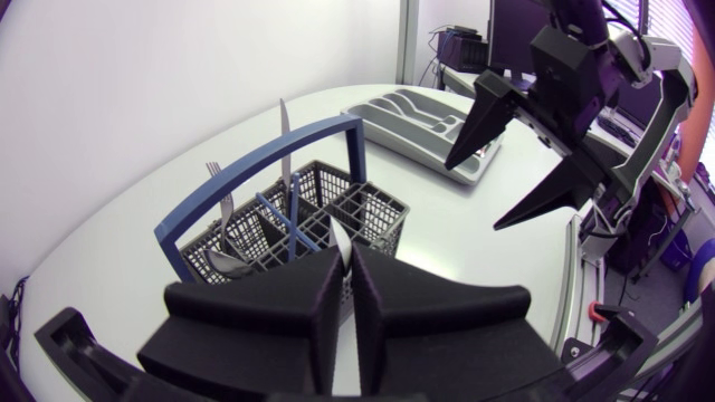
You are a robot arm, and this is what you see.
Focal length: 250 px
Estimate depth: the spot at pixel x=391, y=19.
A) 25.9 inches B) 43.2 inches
B
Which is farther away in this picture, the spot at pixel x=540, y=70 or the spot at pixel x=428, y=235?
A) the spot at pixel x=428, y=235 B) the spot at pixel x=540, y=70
A
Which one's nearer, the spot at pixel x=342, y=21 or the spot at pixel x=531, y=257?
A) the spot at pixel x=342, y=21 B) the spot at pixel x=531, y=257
B
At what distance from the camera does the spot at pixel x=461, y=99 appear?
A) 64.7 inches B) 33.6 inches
B
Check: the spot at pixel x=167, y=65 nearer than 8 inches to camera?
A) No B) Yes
A
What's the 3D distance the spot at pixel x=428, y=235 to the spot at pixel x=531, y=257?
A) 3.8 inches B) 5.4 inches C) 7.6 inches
C
